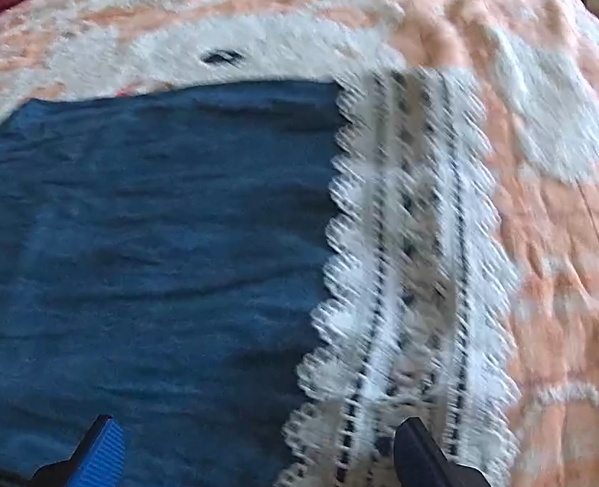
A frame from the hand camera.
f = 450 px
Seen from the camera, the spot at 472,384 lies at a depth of 0.126 metres.
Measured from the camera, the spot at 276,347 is 0.144 metres away.
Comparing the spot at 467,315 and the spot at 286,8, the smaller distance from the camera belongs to the spot at 467,315.
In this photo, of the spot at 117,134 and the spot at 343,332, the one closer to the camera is the spot at 343,332.
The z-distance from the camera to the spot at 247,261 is 0.168 metres.
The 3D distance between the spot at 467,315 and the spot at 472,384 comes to 0.024 metres.
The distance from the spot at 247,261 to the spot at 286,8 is 0.305 metres.
